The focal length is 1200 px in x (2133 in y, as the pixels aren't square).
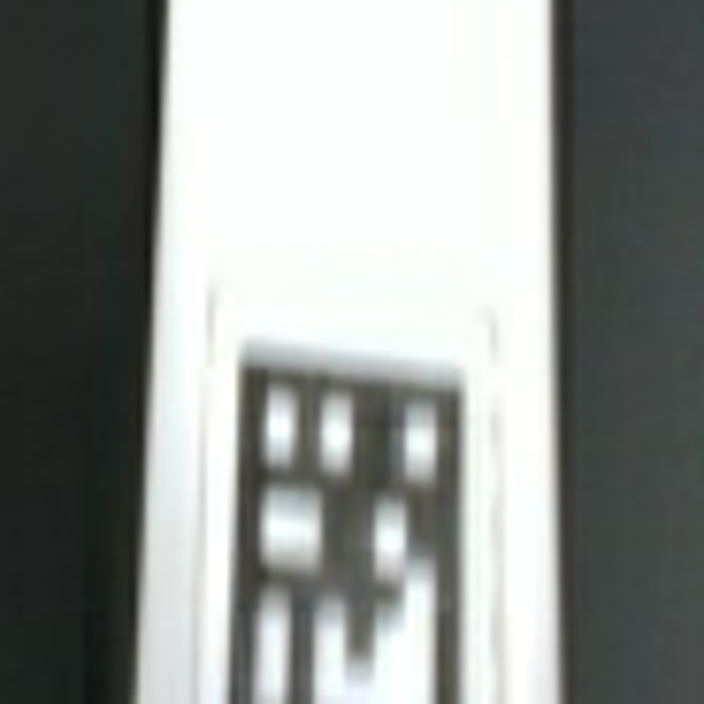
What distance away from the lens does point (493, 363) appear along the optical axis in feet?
0.355

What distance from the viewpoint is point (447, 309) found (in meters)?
0.109

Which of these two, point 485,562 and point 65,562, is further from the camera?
point 65,562

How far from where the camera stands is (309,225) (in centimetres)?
10.9

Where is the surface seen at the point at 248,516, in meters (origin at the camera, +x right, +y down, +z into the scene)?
(-0.009, 0.008, 0.103)

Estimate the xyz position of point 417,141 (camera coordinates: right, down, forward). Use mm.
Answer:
(6, -11, 111)

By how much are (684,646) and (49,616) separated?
7.1 cm

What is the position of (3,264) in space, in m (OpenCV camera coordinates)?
(-0.041, -0.006, 0.141)

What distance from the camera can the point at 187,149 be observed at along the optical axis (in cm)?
10.9

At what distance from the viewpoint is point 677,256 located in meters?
0.149

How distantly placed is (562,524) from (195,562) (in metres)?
0.054

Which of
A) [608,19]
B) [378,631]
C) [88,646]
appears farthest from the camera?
[608,19]

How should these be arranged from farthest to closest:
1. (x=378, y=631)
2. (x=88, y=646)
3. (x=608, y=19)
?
(x=608, y=19), (x=88, y=646), (x=378, y=631)

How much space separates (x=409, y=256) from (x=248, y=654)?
25mm

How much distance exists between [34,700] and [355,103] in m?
0.054

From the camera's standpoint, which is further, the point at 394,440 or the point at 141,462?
the point at 141,462

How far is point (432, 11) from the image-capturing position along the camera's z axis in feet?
0.372

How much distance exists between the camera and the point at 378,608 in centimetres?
10.3

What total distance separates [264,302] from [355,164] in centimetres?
1.1

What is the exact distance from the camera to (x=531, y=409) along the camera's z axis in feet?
0.353

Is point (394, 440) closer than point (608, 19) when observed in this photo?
Yes

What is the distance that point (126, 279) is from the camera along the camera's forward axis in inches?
5.58
